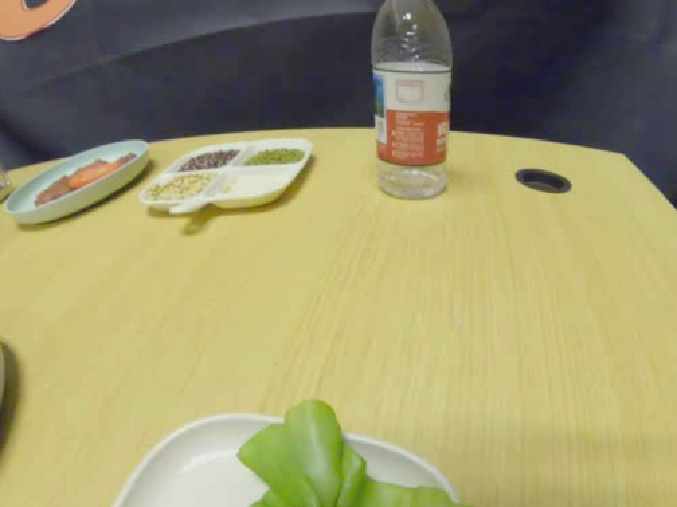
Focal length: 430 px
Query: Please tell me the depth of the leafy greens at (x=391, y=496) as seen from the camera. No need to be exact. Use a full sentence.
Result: The range from the camera to the leafy greens at (x=391, y=496) is 5 inches.
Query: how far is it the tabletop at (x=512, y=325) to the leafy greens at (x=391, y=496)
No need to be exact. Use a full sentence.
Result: The distance of the tabletop at (x=512, y=325) from the leafy greens at (x=391, y=496) is about 6 inches.
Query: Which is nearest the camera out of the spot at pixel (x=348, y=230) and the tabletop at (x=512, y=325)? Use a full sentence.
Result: Between the tabletop at (x=512, y=325) and the spot at pixel (x=348, y=230), the nearer to the camera turns out to be the tabletop at (x=512, y=325).
